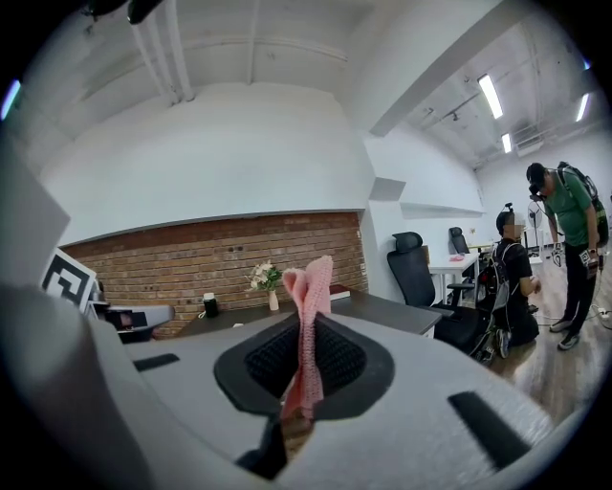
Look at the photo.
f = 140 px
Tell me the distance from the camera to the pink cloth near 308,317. 97 mm.
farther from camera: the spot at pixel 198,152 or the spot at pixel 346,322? The spot at pixel 198,152.
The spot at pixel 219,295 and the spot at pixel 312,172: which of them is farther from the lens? The spot at pixel 312,172.
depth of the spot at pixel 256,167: 986 mm.
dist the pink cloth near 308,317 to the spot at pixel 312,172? 1183 mm.
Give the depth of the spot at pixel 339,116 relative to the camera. 1318 mm.
